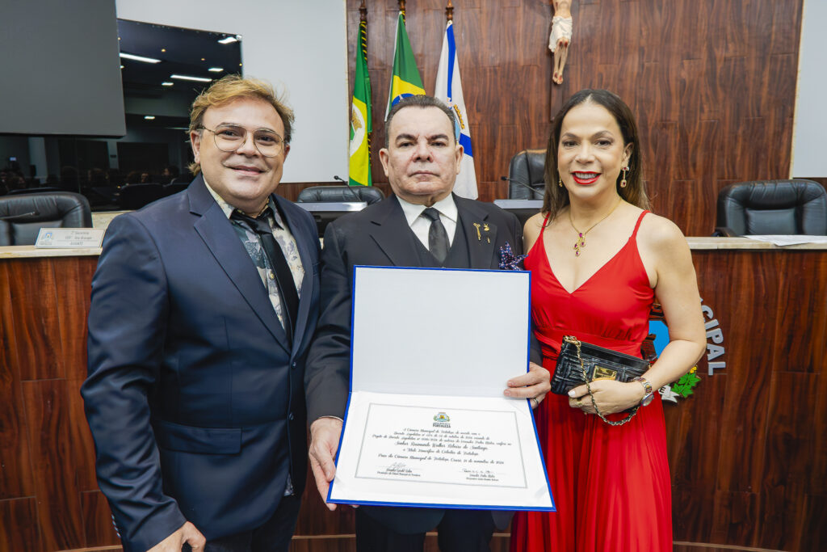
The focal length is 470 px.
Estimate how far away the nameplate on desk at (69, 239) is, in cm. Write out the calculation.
Edge pixels: (36, 238), (103, 238)
Actual size ≈ 26.2 cm
Apparent size = 103 - 36 = 67 px
Depth = focal length · actual size / apparent size = 470 · 26.2 / 67 = 183.8 cm
